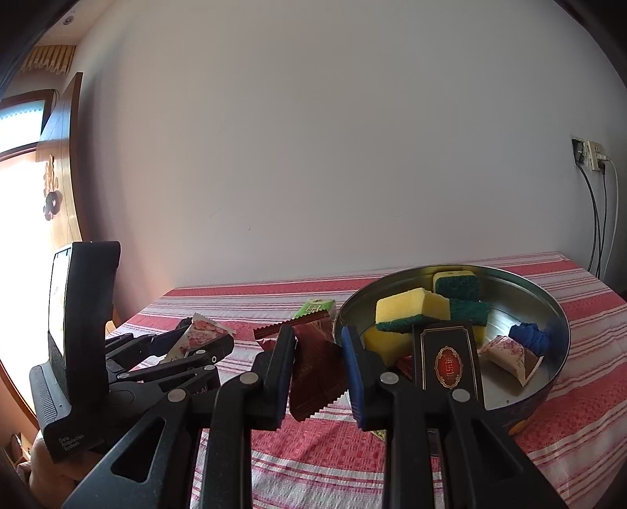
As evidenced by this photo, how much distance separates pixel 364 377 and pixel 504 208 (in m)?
0.530

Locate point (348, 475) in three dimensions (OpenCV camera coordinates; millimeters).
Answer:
(25, 160, 137)

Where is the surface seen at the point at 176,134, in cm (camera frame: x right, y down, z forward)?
(-38.9, -37.7, 52.1)

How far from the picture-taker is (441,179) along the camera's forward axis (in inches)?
16.42

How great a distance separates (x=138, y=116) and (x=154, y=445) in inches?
36.27

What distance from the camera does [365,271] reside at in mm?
527

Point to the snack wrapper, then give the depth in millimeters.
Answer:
(318, 372), 107 millimeters

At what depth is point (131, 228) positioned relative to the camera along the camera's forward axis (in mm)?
687

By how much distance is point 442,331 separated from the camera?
0.175 m

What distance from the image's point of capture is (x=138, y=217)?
0.661 meters

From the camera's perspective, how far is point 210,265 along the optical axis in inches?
25.11

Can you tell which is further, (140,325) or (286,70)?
(140,325)

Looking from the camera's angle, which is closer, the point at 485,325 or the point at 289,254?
the point at 485,325

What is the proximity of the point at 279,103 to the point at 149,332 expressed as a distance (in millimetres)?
578

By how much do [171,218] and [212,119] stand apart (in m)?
0.313

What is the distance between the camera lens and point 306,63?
0.385 metres

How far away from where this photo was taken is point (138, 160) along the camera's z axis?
585mm

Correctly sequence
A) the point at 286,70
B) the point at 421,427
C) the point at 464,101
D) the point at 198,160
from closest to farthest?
1. the point at 421,427
2. the point at 464,101
3. the point at 286,70
4. the point at 198,160
